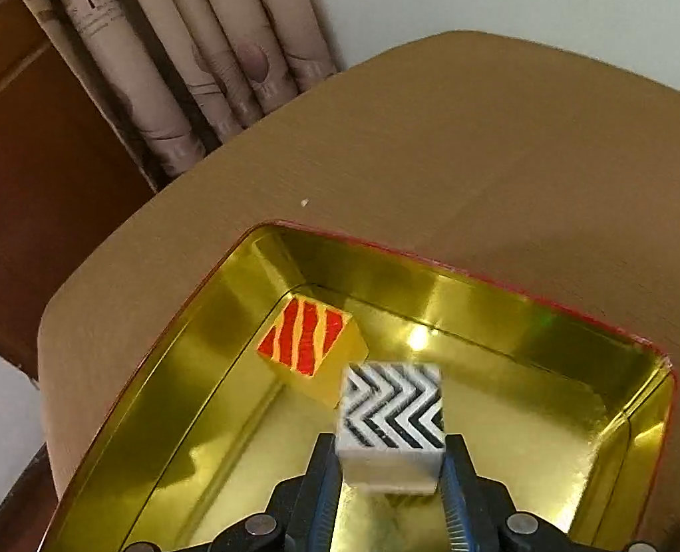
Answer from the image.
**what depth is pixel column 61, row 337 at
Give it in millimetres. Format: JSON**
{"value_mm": 334}

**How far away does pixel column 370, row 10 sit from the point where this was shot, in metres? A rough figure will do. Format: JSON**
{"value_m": 0.58}

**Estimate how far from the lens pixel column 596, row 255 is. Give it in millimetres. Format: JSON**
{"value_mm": 209}

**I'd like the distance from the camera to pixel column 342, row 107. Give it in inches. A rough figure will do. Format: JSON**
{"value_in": 16}

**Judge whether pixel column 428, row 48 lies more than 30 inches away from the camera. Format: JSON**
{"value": false}

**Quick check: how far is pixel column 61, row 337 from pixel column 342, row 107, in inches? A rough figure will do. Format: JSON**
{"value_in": 14}

